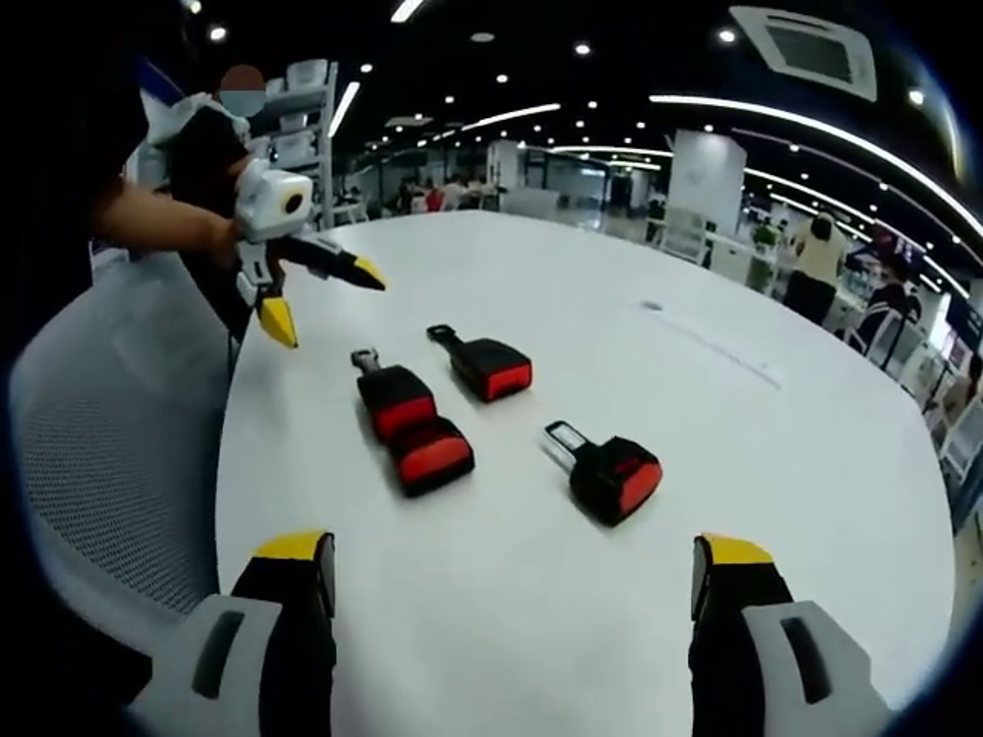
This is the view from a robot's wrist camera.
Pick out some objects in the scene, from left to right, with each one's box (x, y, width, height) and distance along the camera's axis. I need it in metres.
white chair: [332, 203, 38, 23], 4.154 m
black red seatbelt buckle: [352, 349, 84, 95], 0.233 m
black red seatbelt buckle: [387, 416, 88, 81], 0.195 m
black red seatbelt buckle: [427, 324, 106, 78], 0.275 m
white pillar: [487, 140, 37, 49], 5.371 m
black red seatbelt buckle: [545, 421, 117, 106], 0.182 m
white pillar: [630, 169, 20, 43], 4.908 m
white chair: [659, 207, 48, 59], 2.737 m
white pillar: [667, 131, 79, 104], 3.686 m

